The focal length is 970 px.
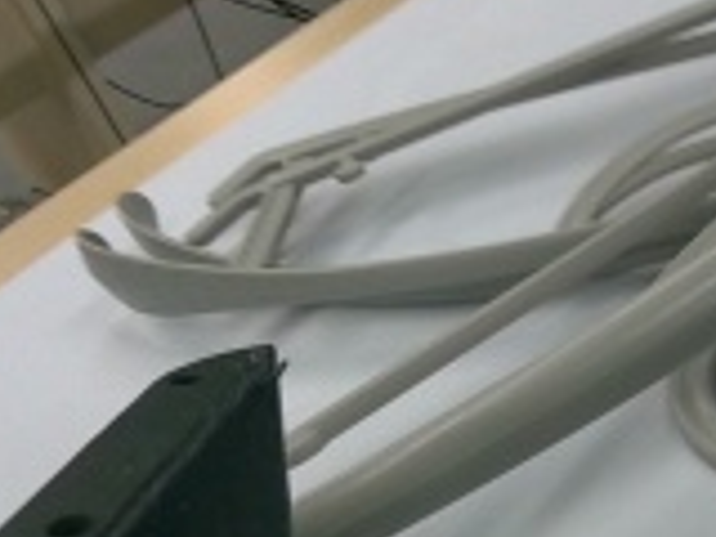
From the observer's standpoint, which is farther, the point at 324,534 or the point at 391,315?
the point at 391,315

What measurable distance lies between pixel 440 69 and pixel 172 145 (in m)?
0.155

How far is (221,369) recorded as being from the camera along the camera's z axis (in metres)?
0.100

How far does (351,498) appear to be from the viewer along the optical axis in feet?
0.525

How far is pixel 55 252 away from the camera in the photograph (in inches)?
16.75

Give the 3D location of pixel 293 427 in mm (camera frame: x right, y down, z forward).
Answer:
(-18, 46, 284)

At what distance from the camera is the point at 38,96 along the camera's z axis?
169.2 centimetres

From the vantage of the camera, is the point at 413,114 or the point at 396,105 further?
the point at 396,105

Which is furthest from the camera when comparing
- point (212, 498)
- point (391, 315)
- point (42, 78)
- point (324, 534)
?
point (42, 78)

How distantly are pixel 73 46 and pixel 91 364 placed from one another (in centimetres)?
144.0

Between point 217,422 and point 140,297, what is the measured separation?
0.835 ft

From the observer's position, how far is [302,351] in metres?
0.310

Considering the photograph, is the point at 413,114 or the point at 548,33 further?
the point at 548,33

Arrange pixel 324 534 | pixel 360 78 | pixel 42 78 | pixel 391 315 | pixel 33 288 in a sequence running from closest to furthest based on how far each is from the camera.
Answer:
pixel 324 534 → pixel 391 315 → pixel 33 288 → pixel 360 78 → pixel 42 78

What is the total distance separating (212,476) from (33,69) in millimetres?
1697

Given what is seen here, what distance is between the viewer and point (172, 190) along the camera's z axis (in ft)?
1.428

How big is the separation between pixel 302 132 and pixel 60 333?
133 millimetres

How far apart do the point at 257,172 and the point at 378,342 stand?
95 mm

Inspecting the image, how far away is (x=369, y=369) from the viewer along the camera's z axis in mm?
291

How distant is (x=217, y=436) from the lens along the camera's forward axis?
8.6 centimetres

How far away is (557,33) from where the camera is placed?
429 mm

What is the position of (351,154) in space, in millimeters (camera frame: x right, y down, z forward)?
(-1, -39, 346)

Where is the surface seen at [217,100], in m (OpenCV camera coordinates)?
(-0.072, -0.089, 0.553)
